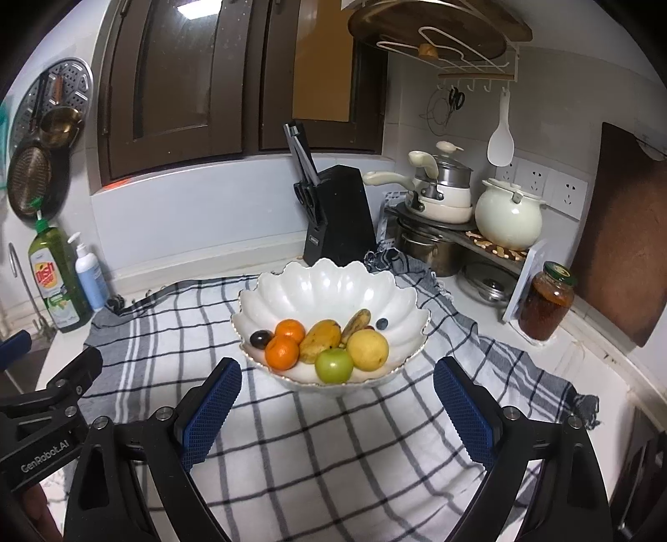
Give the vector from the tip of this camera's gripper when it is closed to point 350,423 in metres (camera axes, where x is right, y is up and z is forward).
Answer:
(0.015, -0.128, 0.151)

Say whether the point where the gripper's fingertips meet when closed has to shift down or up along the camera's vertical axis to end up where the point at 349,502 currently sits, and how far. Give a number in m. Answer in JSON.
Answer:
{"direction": "down", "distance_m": 0.183}

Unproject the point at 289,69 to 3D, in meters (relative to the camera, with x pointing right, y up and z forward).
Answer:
(-0.115, 0.527, 0.452)

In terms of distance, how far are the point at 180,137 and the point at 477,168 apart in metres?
0.734

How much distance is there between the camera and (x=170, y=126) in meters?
0.392

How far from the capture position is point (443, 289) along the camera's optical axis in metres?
0.542

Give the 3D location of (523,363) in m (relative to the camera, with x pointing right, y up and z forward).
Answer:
(0.312, -0.128, 0.335)

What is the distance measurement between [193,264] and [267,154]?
314 millimetres

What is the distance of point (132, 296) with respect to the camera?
0.458 m

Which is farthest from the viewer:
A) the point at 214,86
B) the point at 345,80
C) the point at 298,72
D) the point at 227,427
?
the point at 345,80

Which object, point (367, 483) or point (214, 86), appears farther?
point (214, 86)

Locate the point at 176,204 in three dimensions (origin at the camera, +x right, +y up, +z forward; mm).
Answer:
(-346, 179, 456)

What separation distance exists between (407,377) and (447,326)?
5.47 inches

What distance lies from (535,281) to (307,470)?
49.5cm

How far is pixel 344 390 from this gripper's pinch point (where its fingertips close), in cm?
17.5

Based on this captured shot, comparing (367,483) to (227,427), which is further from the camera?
(227,427)

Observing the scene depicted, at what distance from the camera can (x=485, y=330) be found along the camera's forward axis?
438 mm

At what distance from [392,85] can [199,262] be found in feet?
2.299

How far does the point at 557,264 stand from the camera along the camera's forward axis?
15.05 inches

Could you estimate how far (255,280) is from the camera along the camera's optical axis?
1.725ft

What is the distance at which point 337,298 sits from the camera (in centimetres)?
47.2

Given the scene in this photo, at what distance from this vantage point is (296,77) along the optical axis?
1.578 ft

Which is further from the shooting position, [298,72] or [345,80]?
[345,80]

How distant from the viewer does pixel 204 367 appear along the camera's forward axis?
1.091 ft

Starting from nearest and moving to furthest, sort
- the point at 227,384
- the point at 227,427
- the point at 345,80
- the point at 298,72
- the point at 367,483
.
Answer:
the point at 227,384 → the point at 367,483 → the point at 227,427 → the point at 298,72 → the point at 345,80

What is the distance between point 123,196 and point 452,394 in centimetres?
62.2

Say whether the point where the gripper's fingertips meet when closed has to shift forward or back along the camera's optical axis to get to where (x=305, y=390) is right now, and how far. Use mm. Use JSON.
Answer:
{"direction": "forward", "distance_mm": 146}
